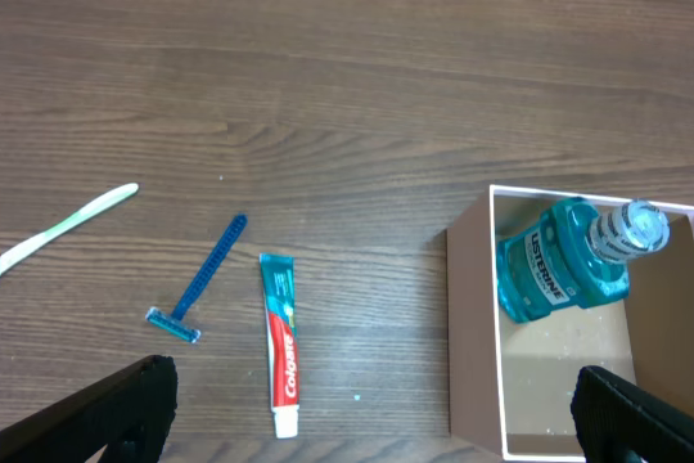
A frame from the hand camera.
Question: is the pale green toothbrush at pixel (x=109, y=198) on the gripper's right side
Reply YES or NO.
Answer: NO

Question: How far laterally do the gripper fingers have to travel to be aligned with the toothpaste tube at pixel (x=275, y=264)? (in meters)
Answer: 0.083 meters to the left

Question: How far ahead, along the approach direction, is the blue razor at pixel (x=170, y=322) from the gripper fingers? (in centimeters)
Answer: 19.8 centimeters

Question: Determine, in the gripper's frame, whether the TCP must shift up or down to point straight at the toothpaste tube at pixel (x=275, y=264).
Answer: Down

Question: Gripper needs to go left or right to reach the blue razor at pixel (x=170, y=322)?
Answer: Left

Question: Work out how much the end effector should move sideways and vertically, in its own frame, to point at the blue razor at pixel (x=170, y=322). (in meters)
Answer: 0.163 meters to the left and 0.140 meters down

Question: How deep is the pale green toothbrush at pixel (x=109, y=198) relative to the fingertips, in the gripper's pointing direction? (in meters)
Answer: 0.267 meters

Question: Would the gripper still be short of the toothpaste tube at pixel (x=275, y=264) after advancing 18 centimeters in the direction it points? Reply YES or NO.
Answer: YES

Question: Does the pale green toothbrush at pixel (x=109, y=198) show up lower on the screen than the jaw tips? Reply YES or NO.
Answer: NO

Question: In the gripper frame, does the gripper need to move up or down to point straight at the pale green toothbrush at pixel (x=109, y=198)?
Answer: Down

